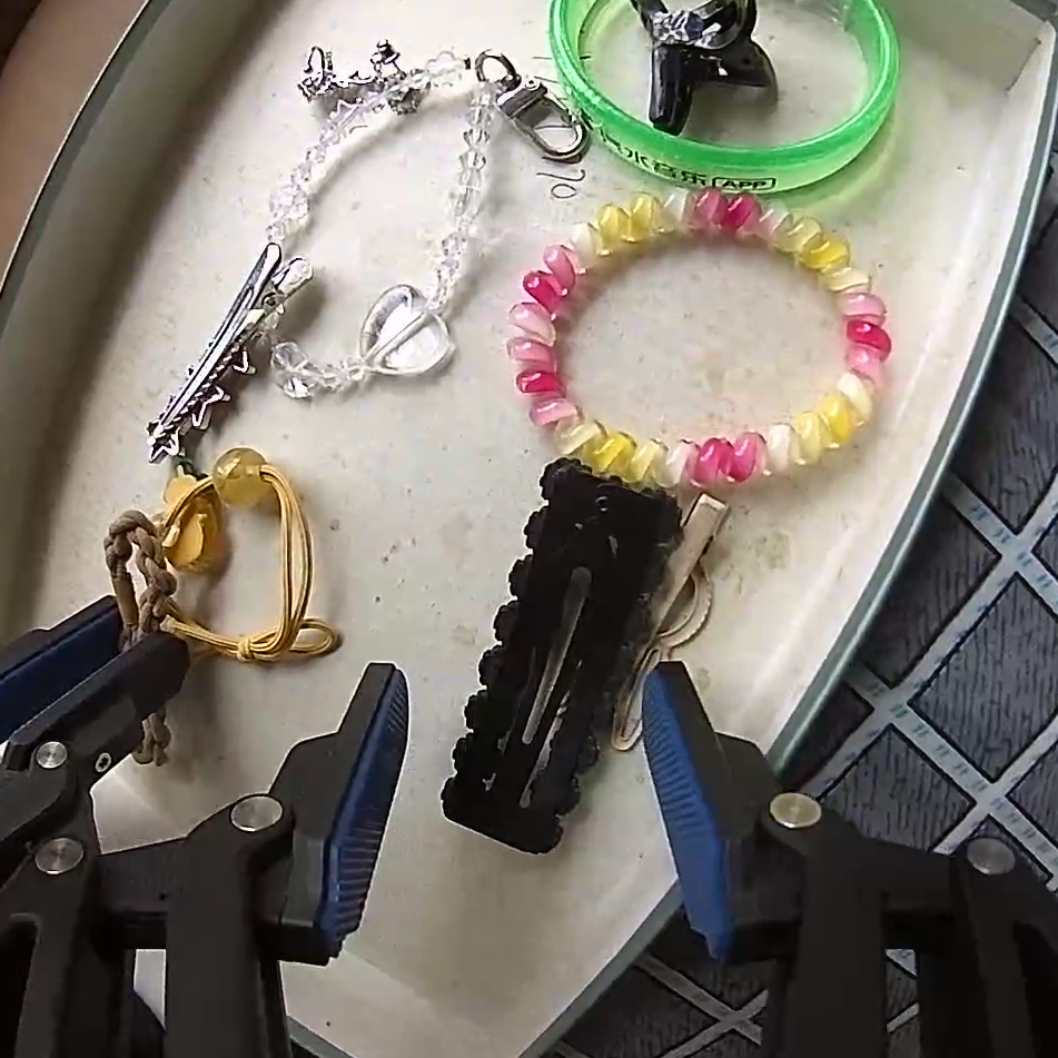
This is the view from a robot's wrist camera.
Query: The black snap hair clip at <572, 642> less wide than 1 centimeter?
Result: No.
Query: Find the real distance, not the image one, between the shallow white tray at <963, 374> and the silver star clip at <223, 358>.
Result: 15.2 centimeters.
Query: Could you estimate how far the black snap hair clip at <572, 642> is from the camera?
Result: 13.2 centimeters.
Query: What depth would a depth sensor at the camera report for the silver star clip at <223, 358>?
Result: 14.6 centimeters.
